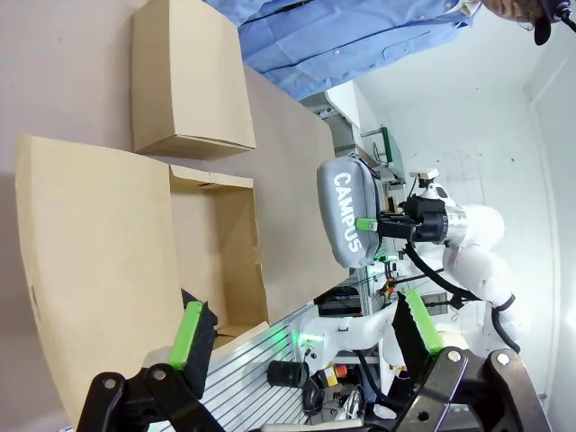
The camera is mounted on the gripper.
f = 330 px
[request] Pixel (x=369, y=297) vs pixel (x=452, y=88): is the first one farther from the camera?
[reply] no
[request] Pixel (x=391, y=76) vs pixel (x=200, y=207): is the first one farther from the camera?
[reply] yes
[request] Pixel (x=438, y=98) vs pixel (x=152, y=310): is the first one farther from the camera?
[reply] yes
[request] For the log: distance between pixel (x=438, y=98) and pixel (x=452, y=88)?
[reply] Straight line: 0.26 m.
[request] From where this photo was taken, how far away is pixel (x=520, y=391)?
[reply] It's 0.07 m away.
